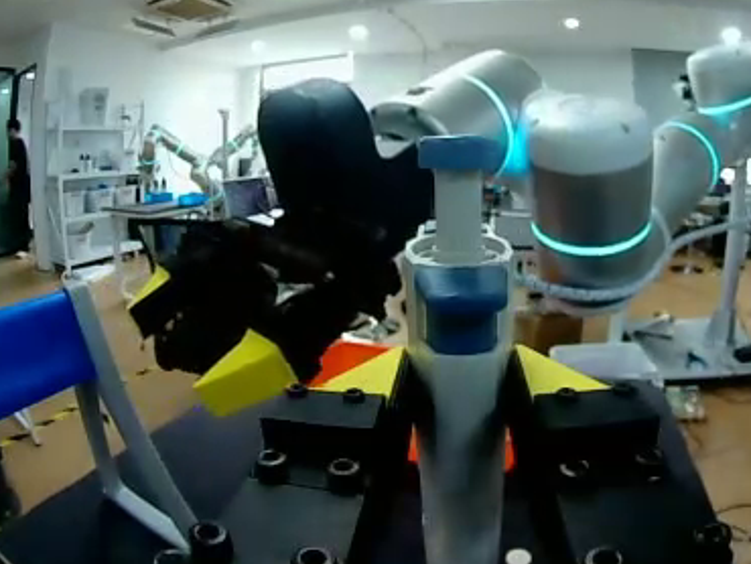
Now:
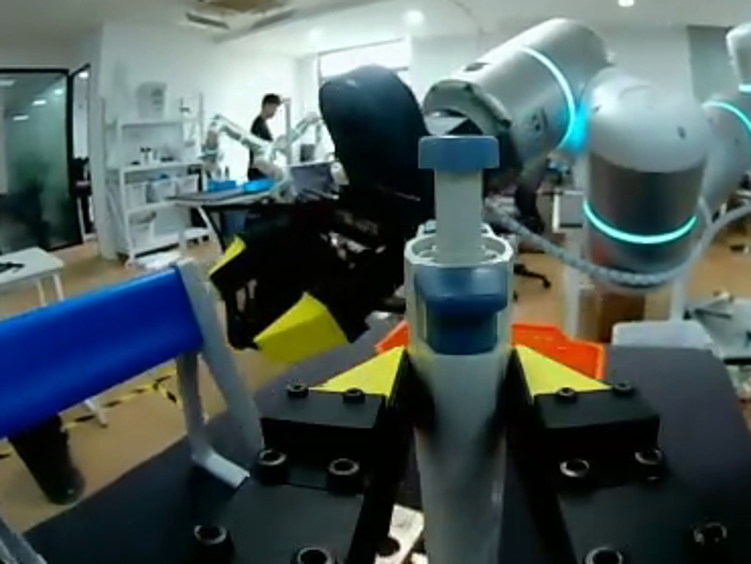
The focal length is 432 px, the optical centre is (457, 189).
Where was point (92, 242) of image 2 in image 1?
[30, 251]
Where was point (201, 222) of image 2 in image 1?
[138, 235]
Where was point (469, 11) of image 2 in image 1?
[415, 28]
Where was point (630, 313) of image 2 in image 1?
[567, 336]
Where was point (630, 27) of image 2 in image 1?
[575, 49]
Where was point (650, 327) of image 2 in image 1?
[589, 349]
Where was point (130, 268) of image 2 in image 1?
[65, 280]
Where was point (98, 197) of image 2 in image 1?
[37, 204]
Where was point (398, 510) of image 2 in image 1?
hidden
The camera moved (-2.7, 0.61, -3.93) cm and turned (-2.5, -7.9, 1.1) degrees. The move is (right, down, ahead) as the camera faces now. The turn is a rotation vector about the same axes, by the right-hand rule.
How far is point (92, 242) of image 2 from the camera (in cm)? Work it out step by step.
Same point in image 1: (30, 251)
Lens distortion: too large to triangulate
Depth by eye: about 402.5 cm
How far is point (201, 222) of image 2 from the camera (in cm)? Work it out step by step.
Same point in image 1: (138, 235)
Lens distortion: too large to triangulate
Depth by eye: about 455.4 cm
